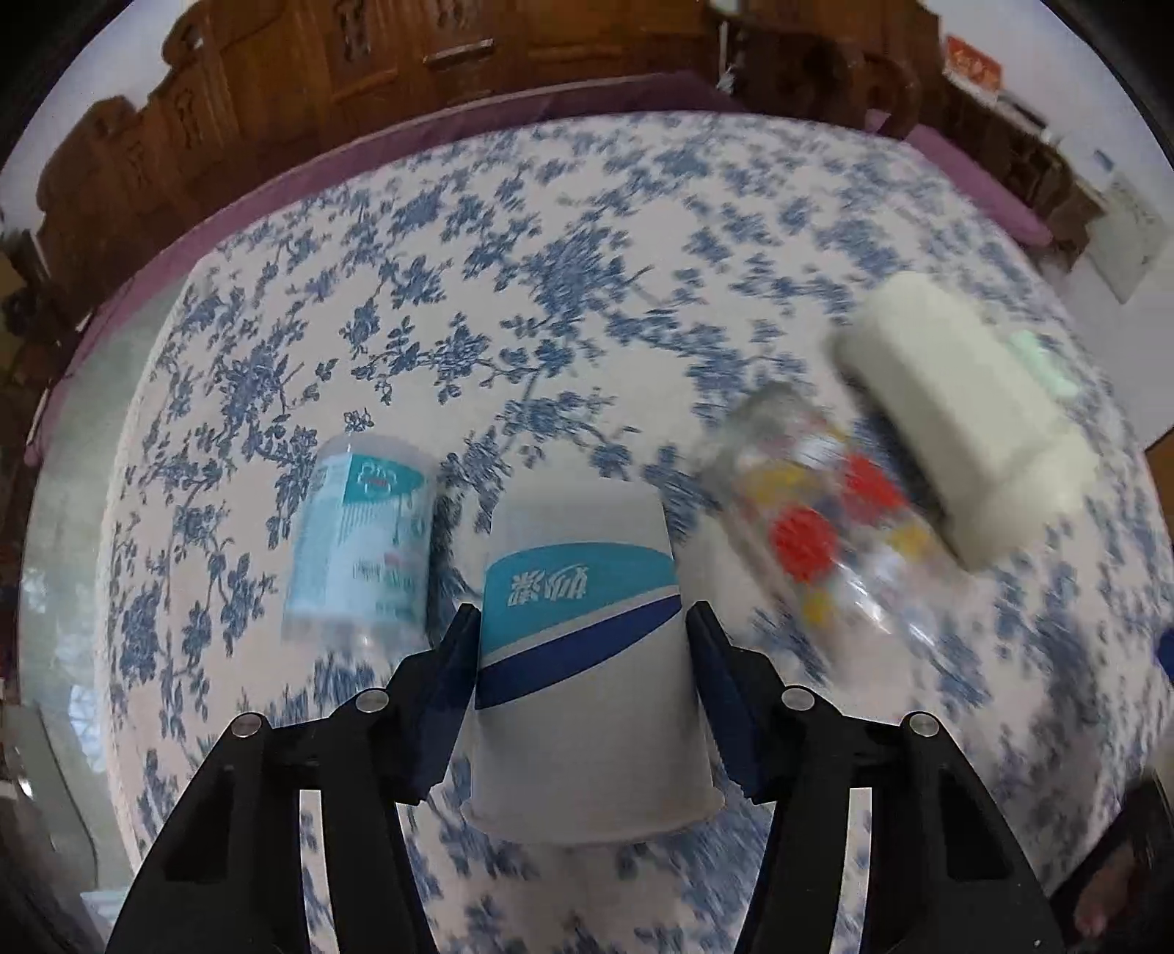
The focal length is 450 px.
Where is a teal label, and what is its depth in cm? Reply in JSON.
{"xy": [540, 588], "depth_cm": 10.1}
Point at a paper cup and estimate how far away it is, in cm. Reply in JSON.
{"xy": [588, 750], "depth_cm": 8.5}
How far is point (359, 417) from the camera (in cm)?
22.3
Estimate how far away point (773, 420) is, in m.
0.148
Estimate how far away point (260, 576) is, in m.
0.192
